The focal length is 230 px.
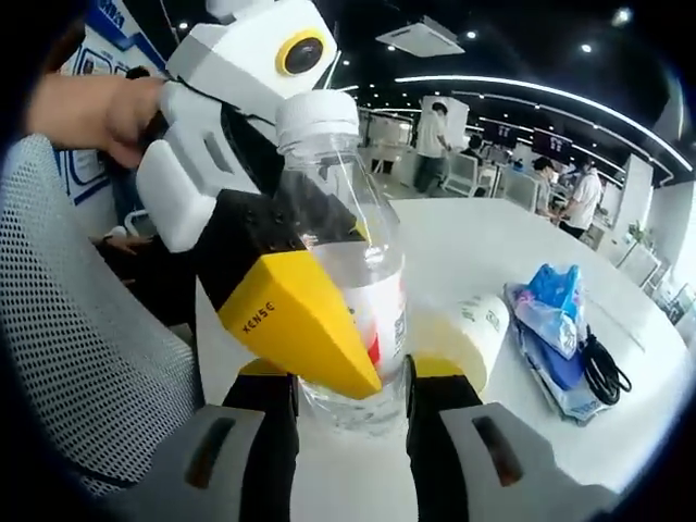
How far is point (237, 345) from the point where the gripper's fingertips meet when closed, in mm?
117

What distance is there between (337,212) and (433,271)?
0.259 meters

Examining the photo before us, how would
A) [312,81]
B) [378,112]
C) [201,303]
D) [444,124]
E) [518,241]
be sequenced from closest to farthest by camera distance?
[312,81] < [201,303] < [518,241] < [444,124] < [378,112]

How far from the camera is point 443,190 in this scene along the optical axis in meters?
2.863

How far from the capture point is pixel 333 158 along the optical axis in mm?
73

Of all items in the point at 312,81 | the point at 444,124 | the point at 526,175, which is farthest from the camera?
the point at 444,124

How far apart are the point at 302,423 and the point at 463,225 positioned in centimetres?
50.2

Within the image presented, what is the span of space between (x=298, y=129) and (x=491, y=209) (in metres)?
0.799

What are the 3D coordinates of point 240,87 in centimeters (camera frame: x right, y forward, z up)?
(-4.8, 7.1, 7.4)

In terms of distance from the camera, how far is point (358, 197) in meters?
0.075

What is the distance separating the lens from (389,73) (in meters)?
3.868

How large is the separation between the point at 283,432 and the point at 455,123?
5.288 meters

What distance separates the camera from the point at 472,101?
3837mm

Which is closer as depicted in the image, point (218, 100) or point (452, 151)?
point (218, 100)

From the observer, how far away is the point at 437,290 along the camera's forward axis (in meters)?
0.265

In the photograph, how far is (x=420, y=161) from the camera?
10.741 ft

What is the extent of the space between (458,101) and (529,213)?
448.7 cm

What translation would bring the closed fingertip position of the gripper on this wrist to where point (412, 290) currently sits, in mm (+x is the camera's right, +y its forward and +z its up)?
(60, 133, 16)

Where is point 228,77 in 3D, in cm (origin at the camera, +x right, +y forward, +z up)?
(-5.0, 6.2, 7.3)

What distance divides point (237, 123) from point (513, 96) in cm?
559.7

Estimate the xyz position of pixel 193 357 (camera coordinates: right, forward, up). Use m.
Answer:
(-0.134, 0.147, -0.085)

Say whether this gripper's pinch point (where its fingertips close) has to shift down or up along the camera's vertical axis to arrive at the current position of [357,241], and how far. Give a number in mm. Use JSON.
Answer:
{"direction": "up", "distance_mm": 60}

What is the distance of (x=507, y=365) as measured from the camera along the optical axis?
0.166 metres

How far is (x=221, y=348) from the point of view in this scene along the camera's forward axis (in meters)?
0.162

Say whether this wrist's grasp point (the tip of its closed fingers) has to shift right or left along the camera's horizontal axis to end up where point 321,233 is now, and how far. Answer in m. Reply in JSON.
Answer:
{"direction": "left", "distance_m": 0.021}

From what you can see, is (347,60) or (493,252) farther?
(347,60)

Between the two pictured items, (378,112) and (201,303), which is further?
(378,112)
